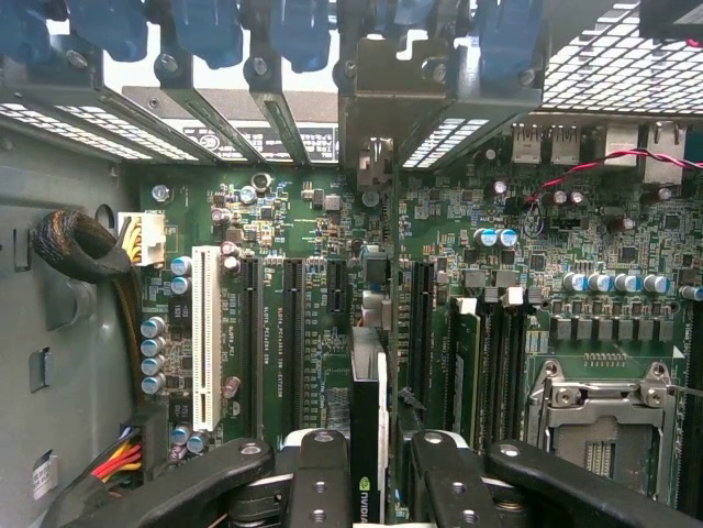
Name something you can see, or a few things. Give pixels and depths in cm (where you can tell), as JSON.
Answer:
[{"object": "gpu", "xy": [368, 439]}, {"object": "motherboard", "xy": [328, 231], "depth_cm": 20.9}]

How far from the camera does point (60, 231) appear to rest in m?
0.145

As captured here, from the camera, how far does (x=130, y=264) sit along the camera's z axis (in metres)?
0.170

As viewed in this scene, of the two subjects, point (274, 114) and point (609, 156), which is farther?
point (609, 156)

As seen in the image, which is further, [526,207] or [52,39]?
[526,207]

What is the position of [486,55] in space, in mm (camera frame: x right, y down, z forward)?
(29, -45, 91)

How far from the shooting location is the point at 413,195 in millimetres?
209

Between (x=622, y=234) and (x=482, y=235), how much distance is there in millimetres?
73

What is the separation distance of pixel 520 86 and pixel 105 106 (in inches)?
4.01

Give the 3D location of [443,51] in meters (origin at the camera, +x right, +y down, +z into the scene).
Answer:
(0.021, -0.049, 0.097)

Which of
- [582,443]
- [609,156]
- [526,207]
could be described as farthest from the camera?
[582,443]

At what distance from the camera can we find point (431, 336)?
21.1 centimetres

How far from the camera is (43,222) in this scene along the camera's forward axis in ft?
0.478

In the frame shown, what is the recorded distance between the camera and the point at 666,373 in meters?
0.217

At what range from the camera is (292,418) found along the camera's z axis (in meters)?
0.213

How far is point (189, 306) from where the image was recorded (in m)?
0.207

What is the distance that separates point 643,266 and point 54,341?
10.36 inches

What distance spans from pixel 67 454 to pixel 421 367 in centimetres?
15.4
